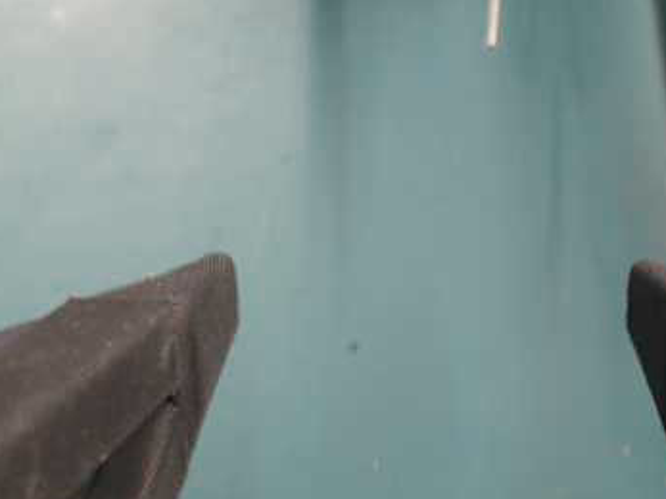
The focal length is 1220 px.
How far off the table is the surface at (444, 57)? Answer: 0.0 cm
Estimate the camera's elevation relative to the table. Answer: 22.5 cm
